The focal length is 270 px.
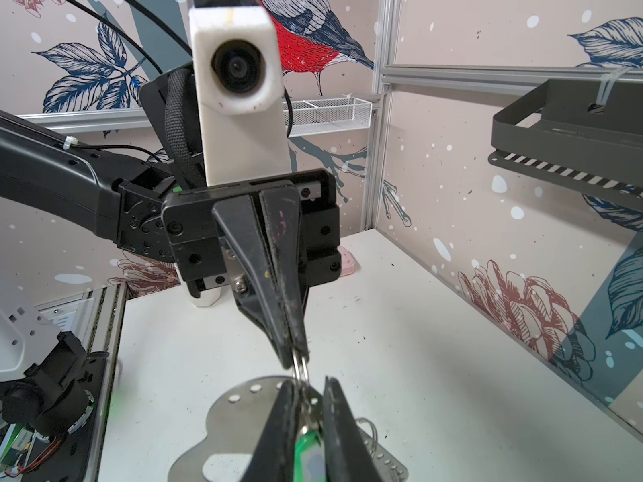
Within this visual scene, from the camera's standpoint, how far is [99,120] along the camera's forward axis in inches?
19.36

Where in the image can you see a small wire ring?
(303, 368)

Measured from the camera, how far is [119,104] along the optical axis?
51.3 centimetres

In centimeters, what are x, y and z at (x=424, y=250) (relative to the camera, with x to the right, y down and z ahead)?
(28.3, 2.2, 76.1)

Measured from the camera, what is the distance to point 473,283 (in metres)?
0.650

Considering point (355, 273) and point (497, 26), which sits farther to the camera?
point (355, 273)

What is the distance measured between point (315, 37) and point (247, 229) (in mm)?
652

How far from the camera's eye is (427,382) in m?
0.475

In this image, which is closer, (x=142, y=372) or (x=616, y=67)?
(x=616, y=67)

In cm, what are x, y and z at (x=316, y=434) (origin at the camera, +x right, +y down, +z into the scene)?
(-0.2, 5.5, 8.3)

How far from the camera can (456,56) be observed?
0.559 metres

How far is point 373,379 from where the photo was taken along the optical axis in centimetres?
47.7

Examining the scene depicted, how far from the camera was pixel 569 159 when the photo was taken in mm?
313

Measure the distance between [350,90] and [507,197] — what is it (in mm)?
440

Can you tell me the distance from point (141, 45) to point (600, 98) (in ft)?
2.377

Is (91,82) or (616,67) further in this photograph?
(91,82)

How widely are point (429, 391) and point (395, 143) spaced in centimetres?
57.6

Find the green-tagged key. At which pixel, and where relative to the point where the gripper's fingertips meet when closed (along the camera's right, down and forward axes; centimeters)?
[308,452], offset (0.0, 0.9, -1.4)

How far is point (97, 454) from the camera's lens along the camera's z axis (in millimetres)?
380
